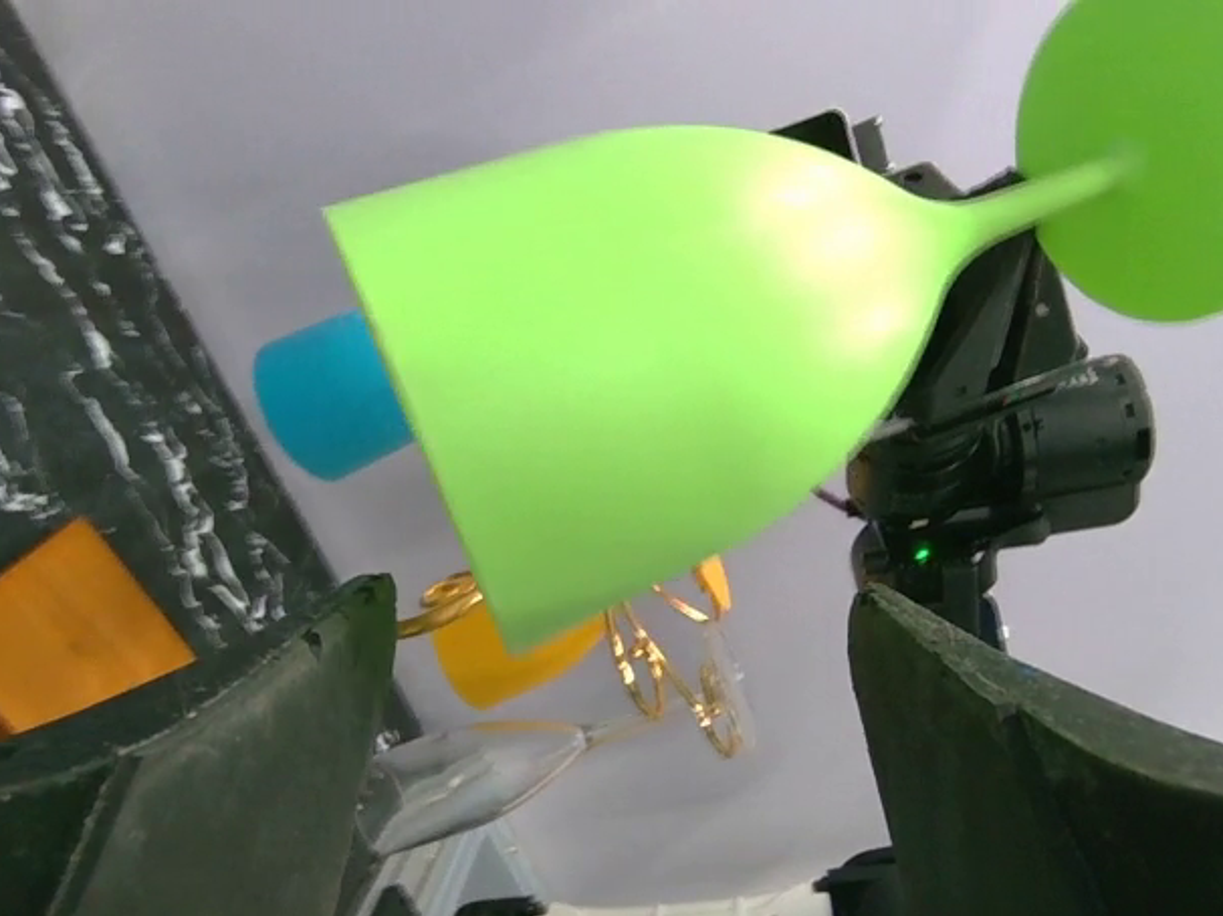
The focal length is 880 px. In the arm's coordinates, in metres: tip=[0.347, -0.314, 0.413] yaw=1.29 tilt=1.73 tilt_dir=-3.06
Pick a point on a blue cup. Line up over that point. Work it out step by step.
Blue cup: pixel (323, 388)
Spot straight below the gripper: left of the picture
Gap right in the picture ≈ 0.005 m
Gap up in the picture ≈ 0.298 m
Picture right, in the arm's axes = (cos(yaw), sin(yaw)) = (cos(1.29), sin(1.29)) = (0.277, 0.961)
Picture up, in the arm's axes = (-sin(yaw), cos(yaw)) = (-0.961, 0.277)
Move = gap right · picture right + gap up · picture up = 0.005 · (0.277, 0.961) + 0.298 · (-0.961, 0.277) = (-0.285, 0.087) m
New position = tip + move = (0.347, -0.314) + (-0.285, 0.087) = (0.062, -0.227) m
Length of the move = √((-0.285)² + 0.087²) = 0.298 m
Lined up before the move (within 0.02 m)? 0.298 ≥ 0.02, so no
